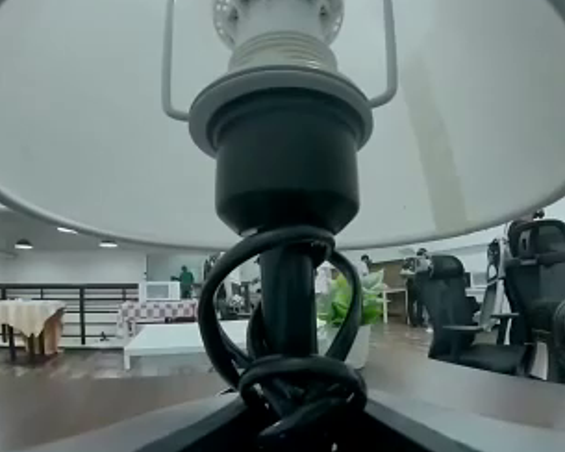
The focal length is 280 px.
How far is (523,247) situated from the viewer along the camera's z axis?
3.167 ft

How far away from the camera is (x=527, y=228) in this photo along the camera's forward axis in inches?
36.99

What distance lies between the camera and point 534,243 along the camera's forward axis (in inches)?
35.45

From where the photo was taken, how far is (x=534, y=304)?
36.74 inches

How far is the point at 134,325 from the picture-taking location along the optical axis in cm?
274.3

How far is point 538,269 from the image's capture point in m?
0.89

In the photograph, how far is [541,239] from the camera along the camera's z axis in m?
0.88

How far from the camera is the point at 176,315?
2.92 meters
